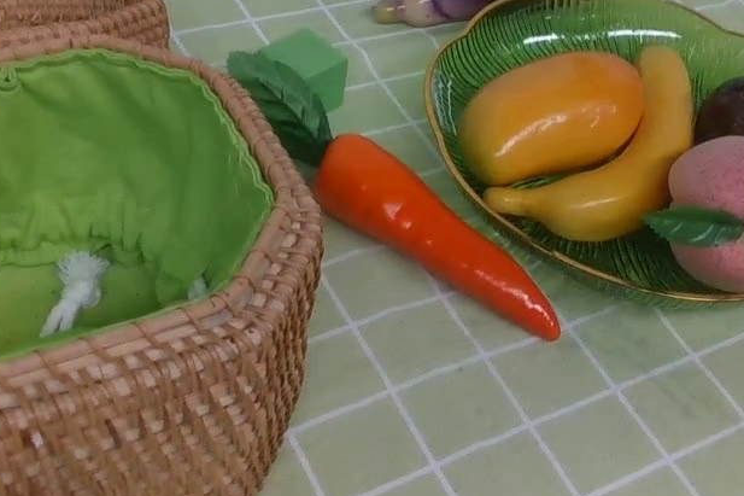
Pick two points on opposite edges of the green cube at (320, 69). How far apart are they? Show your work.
Physical span ≈ 4.5 cm
Endpoints: (282, 37), (345, 91)
Span in pixels = √((345 − 282)² + (91 − 37)²) = 83 px
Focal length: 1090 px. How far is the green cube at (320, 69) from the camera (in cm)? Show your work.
Depth = focal length × physical span / span in pixels = 1090 × 4.5 / 83 = 59.1 cm
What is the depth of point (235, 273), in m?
0.345
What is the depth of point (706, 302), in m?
0.510
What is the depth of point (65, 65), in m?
0.416
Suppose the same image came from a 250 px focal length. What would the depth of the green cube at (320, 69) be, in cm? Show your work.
Depth = focal length × physical span / span in pixels = 250 × 4.5 / 83 = 13.6 cm
